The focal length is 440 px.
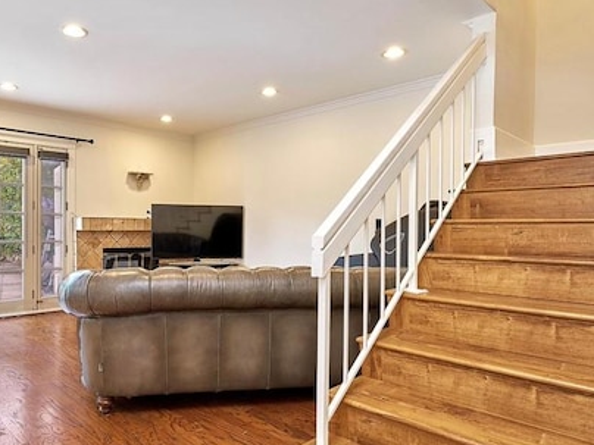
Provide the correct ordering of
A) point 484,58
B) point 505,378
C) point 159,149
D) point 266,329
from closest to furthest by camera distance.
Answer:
point 505,378, point 266,329, point 484,58, point 159,149

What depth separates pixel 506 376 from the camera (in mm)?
1648

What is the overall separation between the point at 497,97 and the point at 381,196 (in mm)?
1855

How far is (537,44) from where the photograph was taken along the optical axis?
3.99 m

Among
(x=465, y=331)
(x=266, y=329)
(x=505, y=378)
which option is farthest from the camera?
(x=266, y=329)

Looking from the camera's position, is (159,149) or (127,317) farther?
(159,149)

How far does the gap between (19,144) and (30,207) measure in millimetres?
761

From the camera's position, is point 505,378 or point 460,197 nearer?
point 505,378

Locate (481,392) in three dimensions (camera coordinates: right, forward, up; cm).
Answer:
(66, 170, -62)

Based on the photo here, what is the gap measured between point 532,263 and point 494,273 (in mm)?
160

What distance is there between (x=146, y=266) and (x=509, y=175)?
4717 millimetres

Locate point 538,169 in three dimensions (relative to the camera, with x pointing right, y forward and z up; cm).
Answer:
(145, 290, 32)

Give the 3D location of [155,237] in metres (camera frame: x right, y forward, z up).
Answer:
(-1.90, 5.59, -0.20)

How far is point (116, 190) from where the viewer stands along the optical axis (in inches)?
229

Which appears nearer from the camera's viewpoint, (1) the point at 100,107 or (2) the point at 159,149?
(1) the point at 100,107

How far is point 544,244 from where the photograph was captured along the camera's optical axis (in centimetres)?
232

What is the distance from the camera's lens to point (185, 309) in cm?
240

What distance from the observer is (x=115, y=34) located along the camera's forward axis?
3152mm

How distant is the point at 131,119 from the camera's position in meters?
5.64

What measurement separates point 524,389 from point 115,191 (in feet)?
17.8

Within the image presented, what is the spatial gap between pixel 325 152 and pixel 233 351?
10.7 feet

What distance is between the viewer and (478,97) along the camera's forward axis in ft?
10.8

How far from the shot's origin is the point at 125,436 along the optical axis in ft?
6.79
